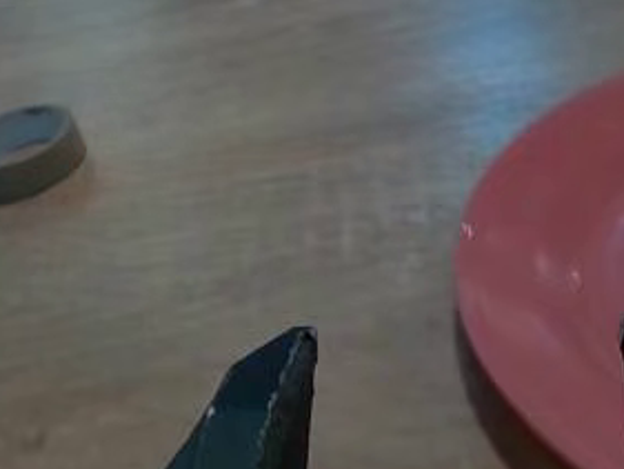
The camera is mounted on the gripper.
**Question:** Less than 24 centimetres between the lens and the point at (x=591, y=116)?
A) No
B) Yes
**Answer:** A

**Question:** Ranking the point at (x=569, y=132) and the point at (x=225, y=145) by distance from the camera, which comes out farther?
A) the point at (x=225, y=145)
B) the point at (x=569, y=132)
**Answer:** A

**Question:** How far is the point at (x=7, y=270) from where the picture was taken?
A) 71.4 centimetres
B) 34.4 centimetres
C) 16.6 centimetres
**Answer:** B

